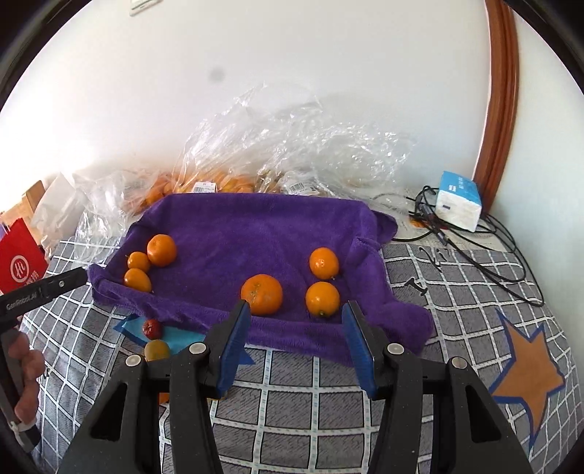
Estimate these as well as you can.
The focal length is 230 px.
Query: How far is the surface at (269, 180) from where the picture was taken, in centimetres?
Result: 36.1 cm
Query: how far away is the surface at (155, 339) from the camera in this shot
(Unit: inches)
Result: 7.2 in
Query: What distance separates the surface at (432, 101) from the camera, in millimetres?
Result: 331 mm
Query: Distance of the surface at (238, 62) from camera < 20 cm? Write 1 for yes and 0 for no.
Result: 0
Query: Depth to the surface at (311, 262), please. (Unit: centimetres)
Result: 24.4 cm
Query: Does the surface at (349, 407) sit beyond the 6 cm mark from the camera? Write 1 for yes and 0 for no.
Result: 1
